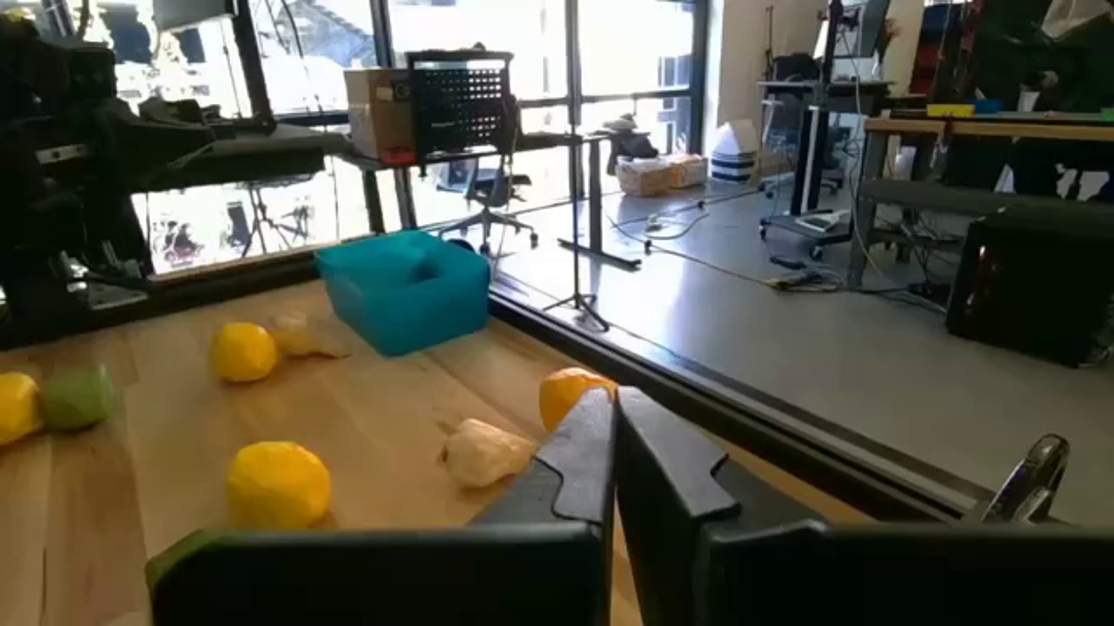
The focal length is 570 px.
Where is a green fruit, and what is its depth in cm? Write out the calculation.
Position in the image: (79, 393)
Edges: (72, 371), (83, 427)
Size in pixels = sqrt((83 - 72)^2 + (427 - 371)^2) = 57 px
True size ≈ 4.4 cm
Depth = focal length * true size / size in pixels = 570 * 4.4 / 57 = 44.0 cm
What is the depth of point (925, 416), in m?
1.934
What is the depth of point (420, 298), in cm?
49.4
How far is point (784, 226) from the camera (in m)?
3.811
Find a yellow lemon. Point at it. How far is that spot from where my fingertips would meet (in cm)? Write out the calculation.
Where the fingertips would meet: at (622, 409), depth ≈ 10.9 cm
Yellow lemon: at (281, 484), depth ≈ 29.9 cm
Ahead = object depth - fingertip depth = 29.9 - 10.9 = 19.0 cm
Right of the fingertips ≈ -16.4 cm
Down from the fingertips ≈ 7.3 cm
Distance = sqrt(ahead^2 + right^2 + down^2) = sqrt(19.0^2 + (-16.4)^2 + 7.3^2) = 26.1 cm
